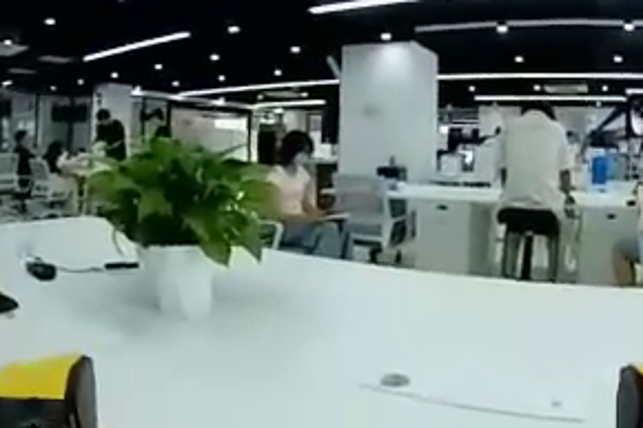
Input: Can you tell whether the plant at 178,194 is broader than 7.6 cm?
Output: Yes
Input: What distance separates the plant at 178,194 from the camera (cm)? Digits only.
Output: 77.2
